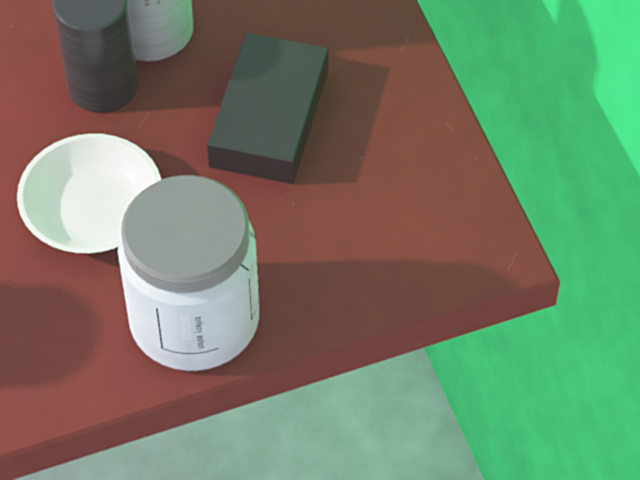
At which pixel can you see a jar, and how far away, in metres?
[189,272], 1.022 metres

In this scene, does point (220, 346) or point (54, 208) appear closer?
point (220, 346)

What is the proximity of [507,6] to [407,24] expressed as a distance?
0.189 m

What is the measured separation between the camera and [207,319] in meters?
1.050

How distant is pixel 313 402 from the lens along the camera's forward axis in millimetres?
1936

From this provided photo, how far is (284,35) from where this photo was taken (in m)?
1.228

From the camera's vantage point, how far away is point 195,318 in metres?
1.047

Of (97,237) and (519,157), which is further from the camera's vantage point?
(519,157)

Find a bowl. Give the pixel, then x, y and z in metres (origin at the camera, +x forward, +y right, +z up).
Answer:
(83,191), at (1.160, -0.138, 0.028)

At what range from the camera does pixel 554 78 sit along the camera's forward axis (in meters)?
1.351

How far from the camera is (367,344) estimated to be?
1112mm

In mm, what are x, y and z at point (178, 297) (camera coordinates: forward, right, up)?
(1034, -73, -30)

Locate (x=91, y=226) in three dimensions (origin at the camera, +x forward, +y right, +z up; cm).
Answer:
(114.6, -13.1, 0.8)

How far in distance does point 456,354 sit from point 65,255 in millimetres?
764

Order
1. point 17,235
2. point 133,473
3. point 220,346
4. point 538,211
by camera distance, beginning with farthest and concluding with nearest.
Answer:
1. point 133,473
2. point 538,211
3. point 17,235
4. point 220,346

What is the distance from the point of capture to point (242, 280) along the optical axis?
104.4 centimetres

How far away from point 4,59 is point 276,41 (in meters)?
0.169

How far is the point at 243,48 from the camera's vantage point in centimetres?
119.2

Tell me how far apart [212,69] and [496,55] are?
315 millimetres
